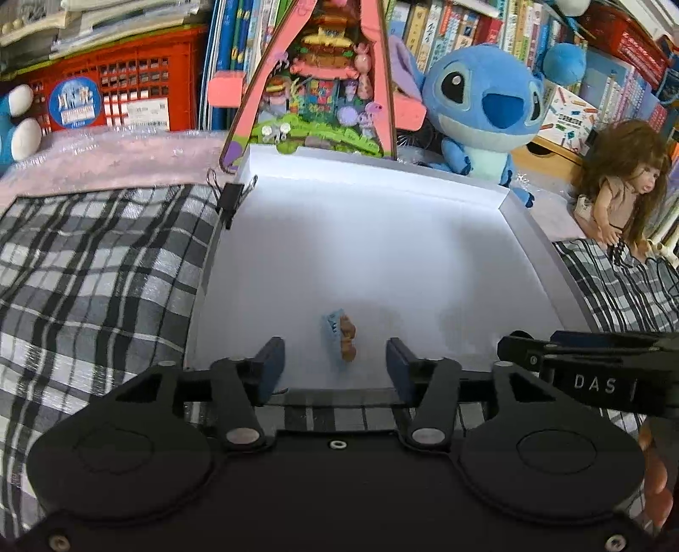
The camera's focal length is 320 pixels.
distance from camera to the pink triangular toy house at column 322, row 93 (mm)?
It's roughly 272 mm from the lens.
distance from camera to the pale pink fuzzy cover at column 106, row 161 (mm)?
It's roughly 271 mm from the lens.
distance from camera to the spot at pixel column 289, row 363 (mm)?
It's roughly 177 mm from the lens.
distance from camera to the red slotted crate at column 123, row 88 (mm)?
It's roughly 283 mm from the lens.
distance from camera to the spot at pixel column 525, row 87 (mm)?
It's roughly 247 mm from the lens.
